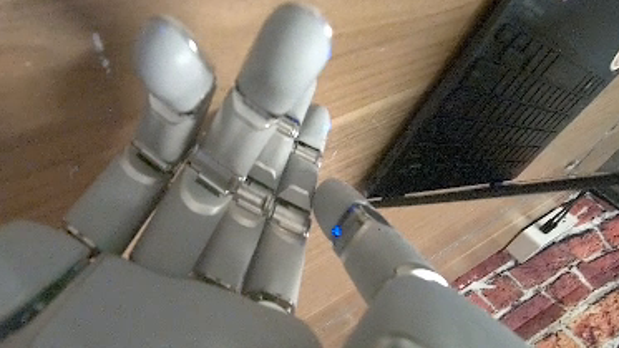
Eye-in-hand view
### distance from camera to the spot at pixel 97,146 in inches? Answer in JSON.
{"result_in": 5.0}

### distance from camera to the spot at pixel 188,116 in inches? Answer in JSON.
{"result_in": 3.4}

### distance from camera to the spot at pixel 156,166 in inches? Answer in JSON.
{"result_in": 3.6}

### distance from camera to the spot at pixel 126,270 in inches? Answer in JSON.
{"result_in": 2.5}

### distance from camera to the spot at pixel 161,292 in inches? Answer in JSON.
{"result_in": 2.5}

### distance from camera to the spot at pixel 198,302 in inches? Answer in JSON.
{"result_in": 2.5}

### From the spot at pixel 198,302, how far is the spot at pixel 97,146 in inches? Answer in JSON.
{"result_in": 3.6}

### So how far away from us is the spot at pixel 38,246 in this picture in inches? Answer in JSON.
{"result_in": 2.4}

